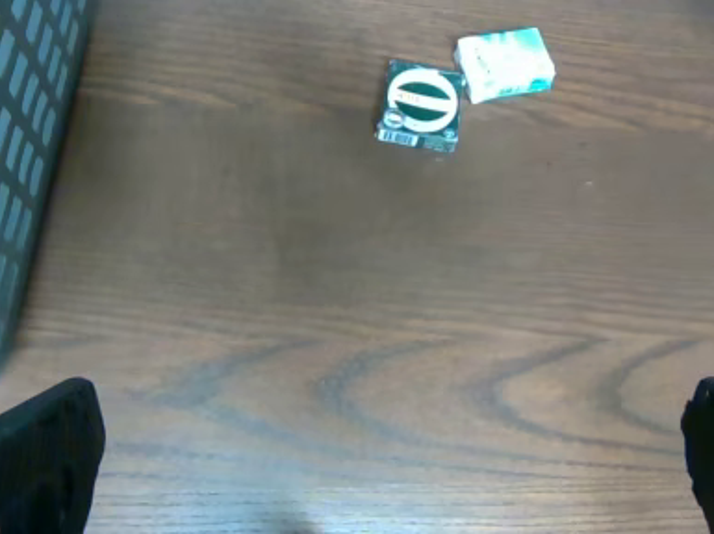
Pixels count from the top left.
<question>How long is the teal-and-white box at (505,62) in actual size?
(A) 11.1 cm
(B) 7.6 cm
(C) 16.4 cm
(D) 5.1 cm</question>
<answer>(B)</answer>
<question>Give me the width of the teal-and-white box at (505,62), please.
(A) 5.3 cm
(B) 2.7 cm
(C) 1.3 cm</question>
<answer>(A)</answer>
